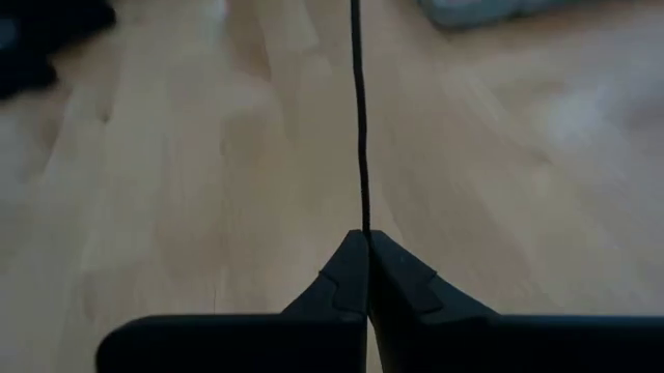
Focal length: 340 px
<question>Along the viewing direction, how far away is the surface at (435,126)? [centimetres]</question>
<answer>20.4</answer>
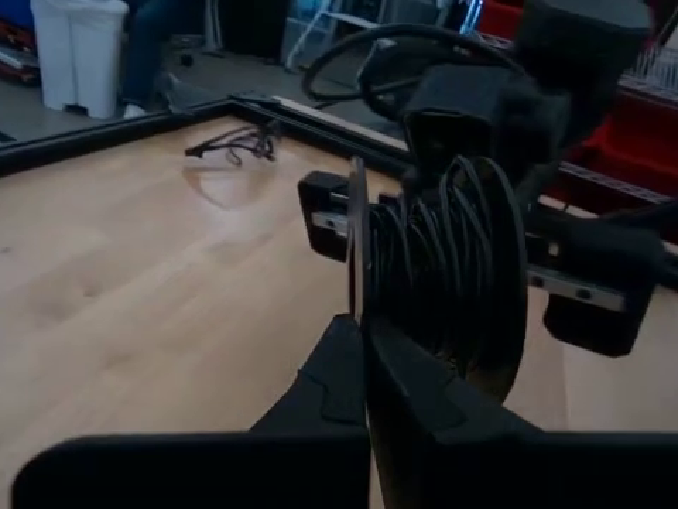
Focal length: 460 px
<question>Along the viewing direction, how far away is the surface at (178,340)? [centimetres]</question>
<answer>27.5</answer>
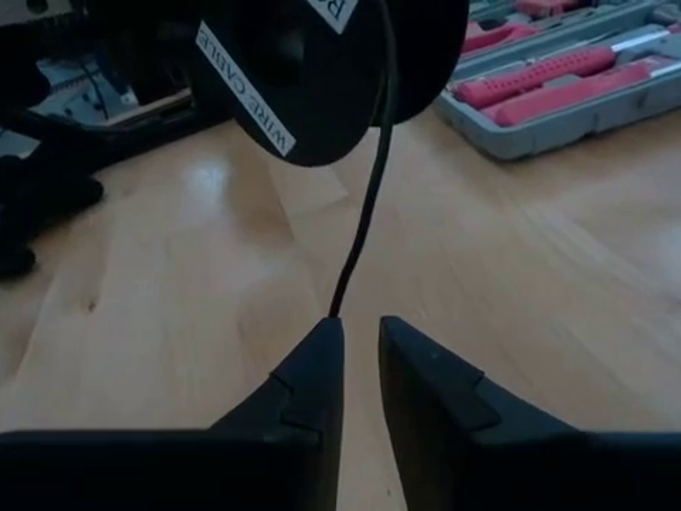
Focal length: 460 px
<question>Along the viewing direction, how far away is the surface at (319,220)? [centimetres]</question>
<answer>29.0</answer>
